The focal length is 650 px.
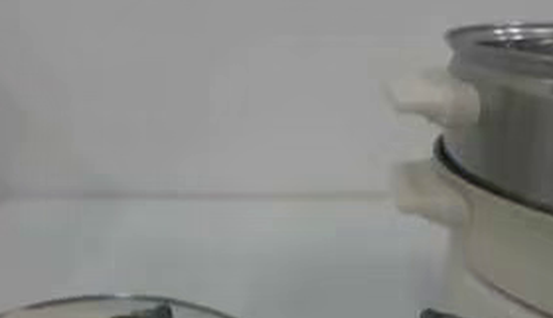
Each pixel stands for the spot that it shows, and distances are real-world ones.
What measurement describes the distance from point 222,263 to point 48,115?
293 mm

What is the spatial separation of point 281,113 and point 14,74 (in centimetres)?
30.3

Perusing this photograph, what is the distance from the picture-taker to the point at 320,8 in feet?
2.287

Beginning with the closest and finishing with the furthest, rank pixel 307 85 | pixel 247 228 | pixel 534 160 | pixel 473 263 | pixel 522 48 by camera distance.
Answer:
pixel 534 160 < pixel 473 263 < pixel 522 48 < pixel 247 228 < pixel 307 85

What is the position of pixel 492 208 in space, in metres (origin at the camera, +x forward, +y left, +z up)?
(0.345, -0.115, -0.026)

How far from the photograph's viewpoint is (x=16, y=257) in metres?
0.615

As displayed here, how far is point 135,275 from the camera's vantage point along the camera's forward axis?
1.896ft

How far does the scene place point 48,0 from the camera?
27.67 inches

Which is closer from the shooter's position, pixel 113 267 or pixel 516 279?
pixel 516 279

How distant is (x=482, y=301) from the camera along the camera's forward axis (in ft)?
1.223

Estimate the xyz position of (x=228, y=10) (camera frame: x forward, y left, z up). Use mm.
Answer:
(700, 52, 159)

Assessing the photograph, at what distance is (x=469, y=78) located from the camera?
0.357 m

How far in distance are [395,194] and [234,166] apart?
1.200 ft

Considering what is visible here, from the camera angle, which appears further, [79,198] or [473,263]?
[79,198]

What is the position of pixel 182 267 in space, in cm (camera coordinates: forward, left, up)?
(59.2, 8.5, -9.9)

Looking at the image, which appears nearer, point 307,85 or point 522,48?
point 522,48

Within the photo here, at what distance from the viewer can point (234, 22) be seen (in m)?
0.703

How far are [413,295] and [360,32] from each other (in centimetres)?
30.0

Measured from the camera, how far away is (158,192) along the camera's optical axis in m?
0.760

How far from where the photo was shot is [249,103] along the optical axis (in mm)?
729

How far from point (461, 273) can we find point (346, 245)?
0.764ft

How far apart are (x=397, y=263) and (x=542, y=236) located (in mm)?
275

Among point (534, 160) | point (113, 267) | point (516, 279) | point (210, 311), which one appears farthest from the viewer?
point (113, 267)
